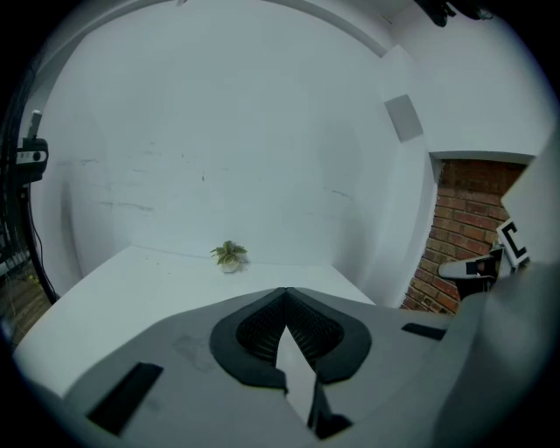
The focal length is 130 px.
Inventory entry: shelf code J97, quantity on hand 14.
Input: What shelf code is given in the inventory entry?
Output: The shelf code is J97.
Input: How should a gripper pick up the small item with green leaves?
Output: Gently, by its white base, avoiding the leaves
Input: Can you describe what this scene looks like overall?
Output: A wide-angle view shows a mostly bare white table against a scuffed white wall, with a gripper in the foreground. A small green item stands near the back of the table. Part of a brick wall and some equipment can be seen on the right, with more equipment and cables on the left.
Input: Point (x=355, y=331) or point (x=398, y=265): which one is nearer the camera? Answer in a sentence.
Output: Point (x=355, y=331) sits closer.
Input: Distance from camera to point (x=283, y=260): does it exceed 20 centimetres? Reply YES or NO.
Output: YES
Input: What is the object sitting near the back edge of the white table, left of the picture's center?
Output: A small potted plant
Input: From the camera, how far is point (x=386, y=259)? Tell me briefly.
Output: 55.3 centimetres or so.
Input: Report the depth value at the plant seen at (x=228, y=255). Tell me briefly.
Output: Depth: 33.6 centimetres.
